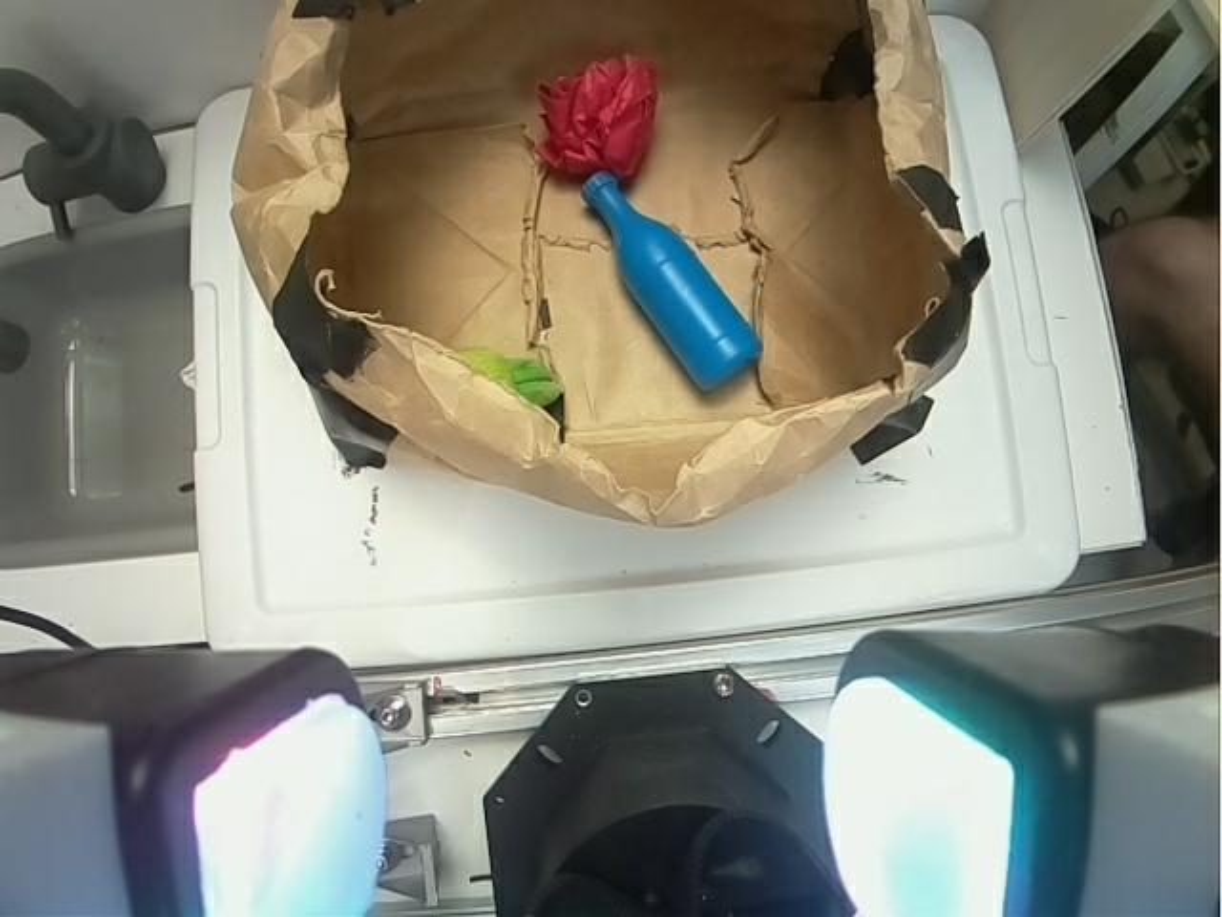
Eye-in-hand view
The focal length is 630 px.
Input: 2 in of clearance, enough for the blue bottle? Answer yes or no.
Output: yes
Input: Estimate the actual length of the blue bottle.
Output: 4.4 in
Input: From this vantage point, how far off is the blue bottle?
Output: 10.7 in
